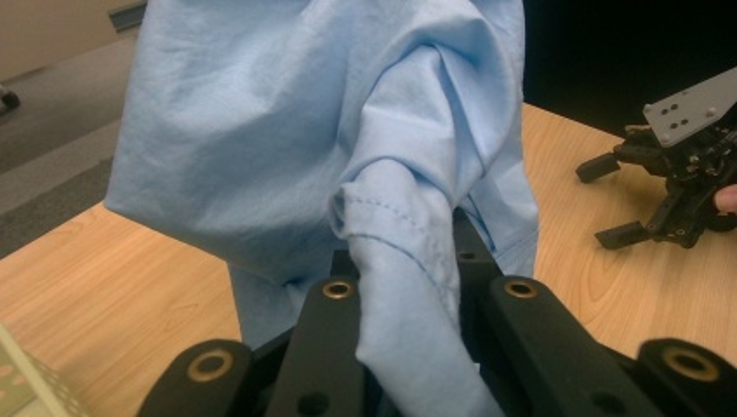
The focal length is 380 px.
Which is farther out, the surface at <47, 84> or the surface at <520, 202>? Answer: surface at <47, 84>
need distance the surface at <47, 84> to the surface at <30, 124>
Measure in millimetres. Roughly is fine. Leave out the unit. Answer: 311
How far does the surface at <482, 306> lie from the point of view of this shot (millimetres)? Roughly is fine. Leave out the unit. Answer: 77
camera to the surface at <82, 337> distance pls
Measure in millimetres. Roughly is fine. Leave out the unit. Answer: 306
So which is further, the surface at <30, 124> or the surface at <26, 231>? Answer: surface at <30, 124>
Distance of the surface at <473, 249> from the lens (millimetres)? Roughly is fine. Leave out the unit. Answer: 91
